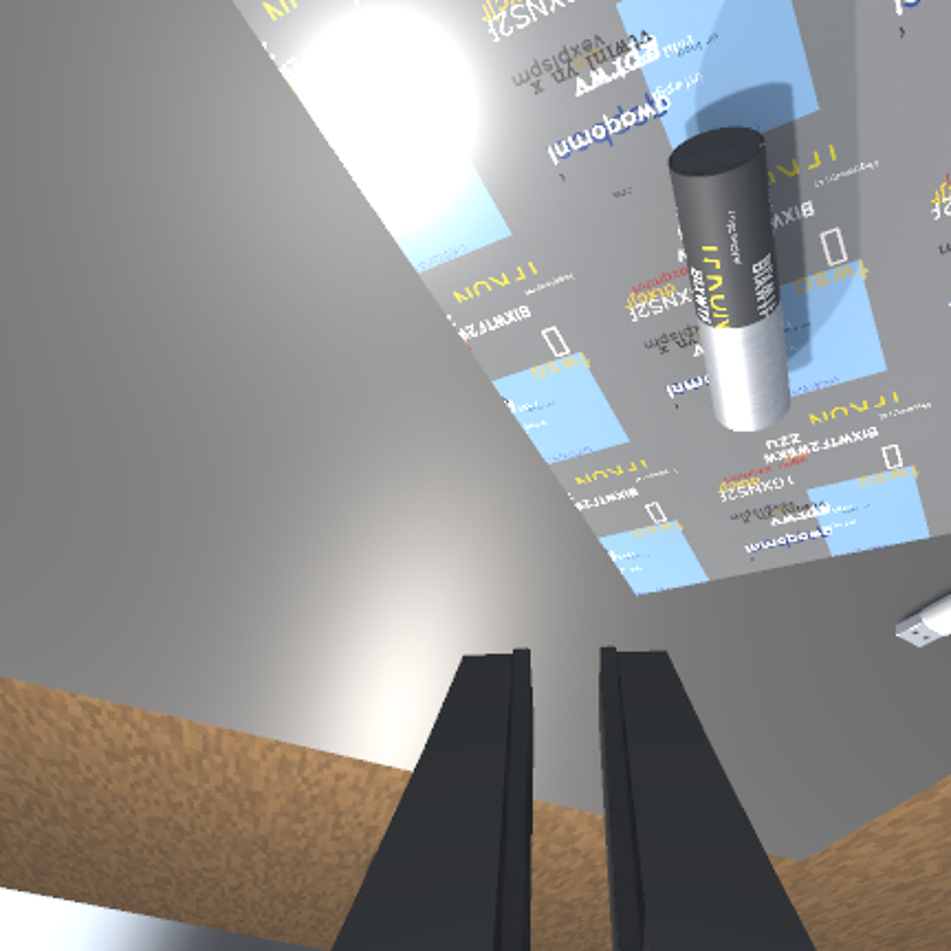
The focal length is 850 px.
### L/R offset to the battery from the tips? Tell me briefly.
That's 1.4 inches right.

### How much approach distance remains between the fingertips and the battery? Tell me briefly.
Estimated 3.8 inches.

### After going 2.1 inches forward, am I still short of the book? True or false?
true

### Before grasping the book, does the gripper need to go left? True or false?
false

